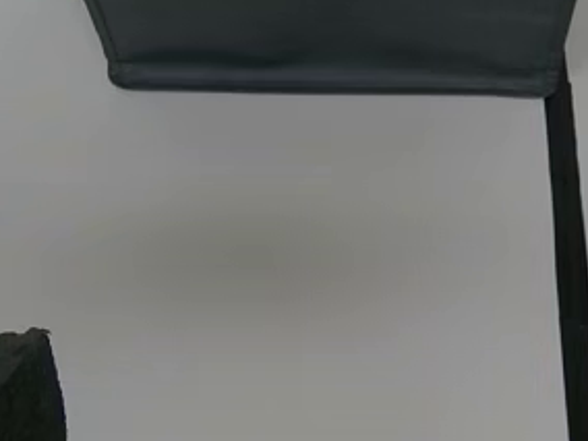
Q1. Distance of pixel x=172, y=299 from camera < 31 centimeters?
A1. no

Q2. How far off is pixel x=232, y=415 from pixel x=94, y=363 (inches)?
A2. 3.4

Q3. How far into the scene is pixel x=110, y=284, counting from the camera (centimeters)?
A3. 49.4

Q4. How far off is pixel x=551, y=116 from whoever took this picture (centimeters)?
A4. 52.6

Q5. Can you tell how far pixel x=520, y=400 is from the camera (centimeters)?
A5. 43.2

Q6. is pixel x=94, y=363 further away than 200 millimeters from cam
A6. yes

